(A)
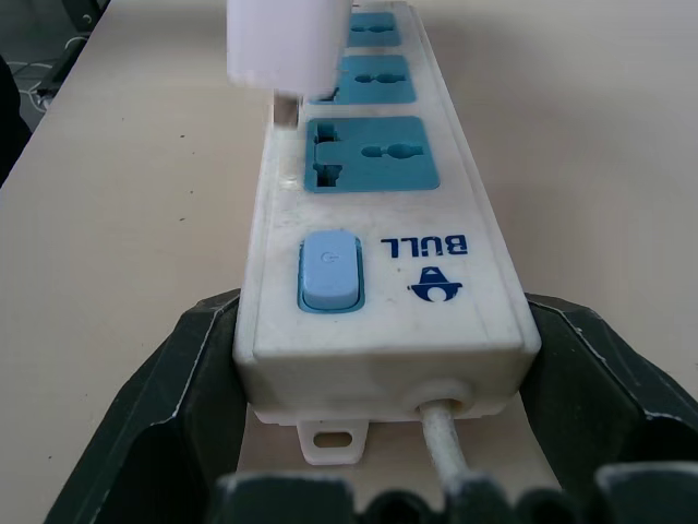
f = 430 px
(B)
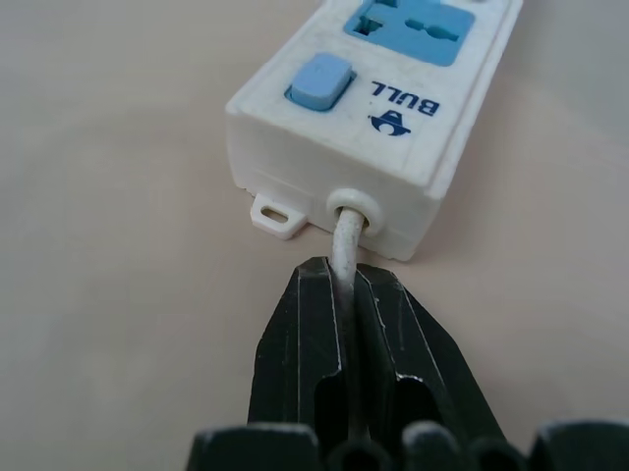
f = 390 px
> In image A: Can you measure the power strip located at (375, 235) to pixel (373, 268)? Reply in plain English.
0.8 cm or so.
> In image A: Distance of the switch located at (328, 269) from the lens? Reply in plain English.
7.9 cm or so.
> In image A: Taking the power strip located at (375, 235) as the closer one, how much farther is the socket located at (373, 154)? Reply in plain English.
Just about 2.1 cm.
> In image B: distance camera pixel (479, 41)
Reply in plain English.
13.9 cm, roughly.
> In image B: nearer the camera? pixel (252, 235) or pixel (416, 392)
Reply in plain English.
Looks like pixel (416, 392).
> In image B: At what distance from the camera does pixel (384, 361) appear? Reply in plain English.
Roughly 6.4 cm.
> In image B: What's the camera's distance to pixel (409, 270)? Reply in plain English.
Roughly 12.4 cm.
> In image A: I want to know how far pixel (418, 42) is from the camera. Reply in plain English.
14.8 cm or so.
